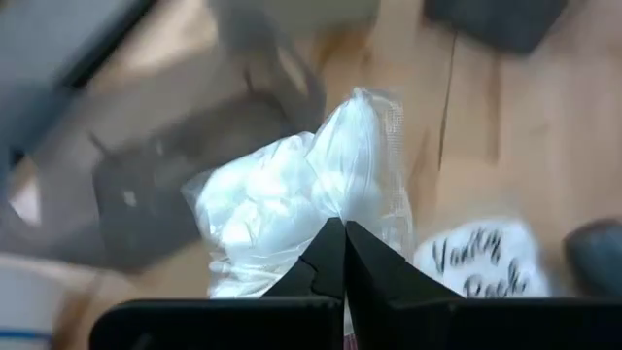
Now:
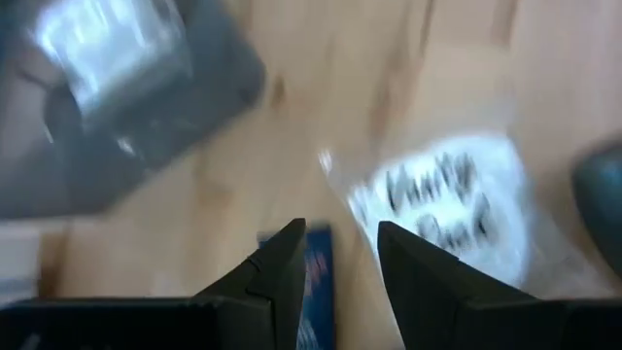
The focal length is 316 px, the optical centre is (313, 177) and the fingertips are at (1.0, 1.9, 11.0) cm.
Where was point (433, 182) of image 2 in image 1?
[471, 250]
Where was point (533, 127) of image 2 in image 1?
[530, 215]
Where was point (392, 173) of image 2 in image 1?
[437, 243]
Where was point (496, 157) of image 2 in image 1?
[515, 233]
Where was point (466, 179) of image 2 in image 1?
[498, 248]
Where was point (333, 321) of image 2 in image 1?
out of view
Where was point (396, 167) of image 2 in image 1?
[440, 239]
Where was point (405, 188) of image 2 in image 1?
[448, 254]
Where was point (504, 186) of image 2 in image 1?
[526, 255]
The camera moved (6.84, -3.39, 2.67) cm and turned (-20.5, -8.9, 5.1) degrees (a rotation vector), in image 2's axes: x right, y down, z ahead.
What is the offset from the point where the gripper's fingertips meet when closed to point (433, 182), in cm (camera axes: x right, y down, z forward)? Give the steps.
Same point in image 1: (471, 250)
Lens distortion: small
Corrected for the turn = (471, 250) rotated by (20.5, 8.9, -5.1) degrees = (538, 119)
Shift in x = 538 - 433 = 105 px
Pixels from centre = 538 - 313 = 225 px
Depth = (focal length * move right - pixels from centre * move ahead) / shift = (316 * 6.84 - 225 * 2.67) / 105 = (2161.44 - 600.75) / 105 = 1560.69 / 105 = 14.9 cm
Right of the camera = (x - centre x) * depth / focal length = (433 - 313) * 14.9 / 316 = 5.7 cm
Down from the camera = (y - centre y) * depth / focal length = (182 - 177) * 14.9 / 316 = 0.2 cm
From the fingertips = (right, down, depth) - fingertips = (5.7, 0.2, 14.9) - (1.0, 1.9, 11.0) = (4.7, -1.7, 3.9) cm
Would closing now pinch that exact spot? no
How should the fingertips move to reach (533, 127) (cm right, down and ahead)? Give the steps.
Same point in image 1: (530, 215)
Lens distortion: small
Corrected for the turn = (530, 215) rotated by (20.5, 8.9, -5.1) degrees = (619, 72)
Shift in x = 619 - 533 = 86 px
Pixels from centre = 619 - 313 = 306 px
Depth = (focal length * move right - pixels from centre * move ahead) / shift = (316 * 6.84 - 306 * 2.67) / 86 = (2161.44 - 817.02) / 86 = 1344.42 / 86 = 15.6 cm
Right of the camera = (x - centre x) * depth / focal length = (533 - 313) * 15.6 / 316 = 10.9 cm
Down from the camera = (y - centre y) * depth / focal length = (127 - 177) * 15.6 / 316 = -2.5 cm
From the fingertips = (right, down, depth) - fingertips = (10.9, -2.5, 15.6) - (1.0, 1.9, 11.0) = (9.9, -4.4, 4.6) cm
Would closing now pinch that exact spot? no
